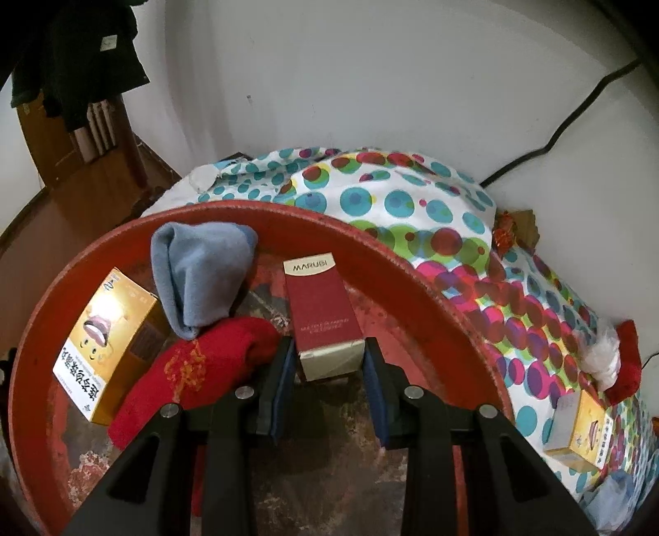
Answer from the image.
Checking: how far is the grey-blue sock at (202, 276) from my camera right now?
4.0 inches
Please report the distance between the lens and point (454, 337).
4.8 inches
Estimate the extra distance from the camera to point (421, 357) compared with the red sock at (198, 363).
2.2 inches
From where this photo was taken, how far away is the small red-gold ornament at (507, 231)?
8.0 inches
How far off is the red sock at (198, 363) from the dark red MARUBI box at (321, 309)?
2.4 inches
How far back from the dark red MARUBI box at (321, 309) is the dotted cloth at (412, 206) along the optical axis?
2.7 inches
In this image, which is closer: point (296, 307) or point (511, 306)?
Point (296, 307)
